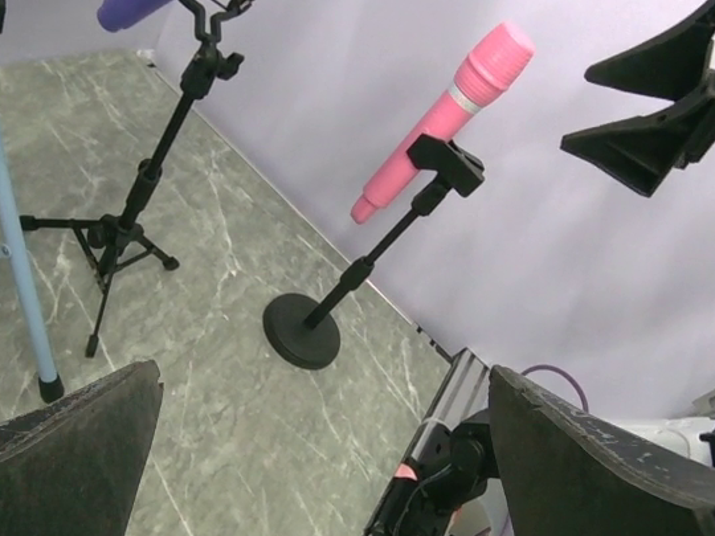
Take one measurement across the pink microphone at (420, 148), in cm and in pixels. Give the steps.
Real span ≈ 23.4 cm
Opposite edges: (358, 222), (522, 31)
Apparent span = sqrt((522 - 358)^2 + (222 - 31)^2) = 252 px
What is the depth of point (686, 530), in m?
0.063
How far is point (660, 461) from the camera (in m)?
0.086
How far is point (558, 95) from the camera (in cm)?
71.8
